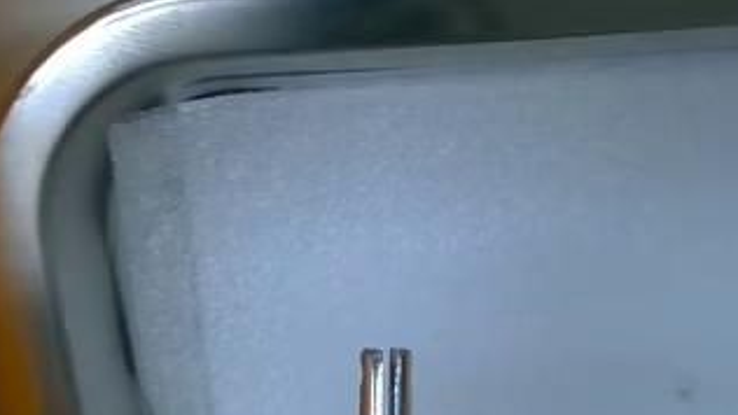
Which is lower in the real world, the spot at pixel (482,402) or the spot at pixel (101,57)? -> spot at pixel (482,402)
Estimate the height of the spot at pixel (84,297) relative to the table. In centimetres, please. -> 1.9
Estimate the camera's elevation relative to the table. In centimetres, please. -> 17.1
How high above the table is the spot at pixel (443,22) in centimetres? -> 2.4
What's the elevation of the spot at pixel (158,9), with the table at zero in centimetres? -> 2.7
